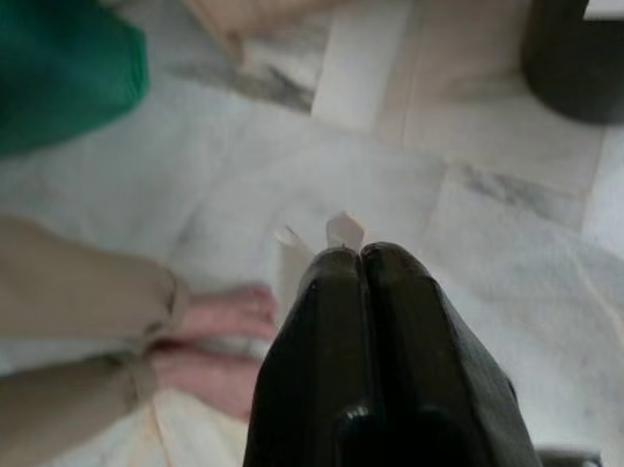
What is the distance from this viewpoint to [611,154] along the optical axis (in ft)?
2.189

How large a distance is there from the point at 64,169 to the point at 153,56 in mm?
278

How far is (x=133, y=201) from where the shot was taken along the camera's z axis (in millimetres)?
867

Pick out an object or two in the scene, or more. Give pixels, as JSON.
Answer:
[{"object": "paper scrap", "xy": [343, 230]}]

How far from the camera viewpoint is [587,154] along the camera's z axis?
26.57 inches

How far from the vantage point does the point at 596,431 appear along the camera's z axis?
1.969 feet

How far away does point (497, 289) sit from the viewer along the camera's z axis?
2.176ft

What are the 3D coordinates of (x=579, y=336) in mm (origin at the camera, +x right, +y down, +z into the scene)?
(363, 141, 627)

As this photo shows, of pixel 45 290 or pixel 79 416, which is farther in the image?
pixel 79 416

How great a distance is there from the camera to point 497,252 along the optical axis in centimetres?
67.4

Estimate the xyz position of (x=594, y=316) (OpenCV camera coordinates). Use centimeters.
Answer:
(38.5, 11.3, 62.8)

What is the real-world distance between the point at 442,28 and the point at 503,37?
0.100 meters

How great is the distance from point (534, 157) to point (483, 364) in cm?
71.3

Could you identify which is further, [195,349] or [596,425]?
[195,349]

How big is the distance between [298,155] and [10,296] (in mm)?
492

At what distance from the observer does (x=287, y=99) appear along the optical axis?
31.88 inches

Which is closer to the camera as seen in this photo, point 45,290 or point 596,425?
point 45,290

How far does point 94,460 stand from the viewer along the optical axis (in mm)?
768
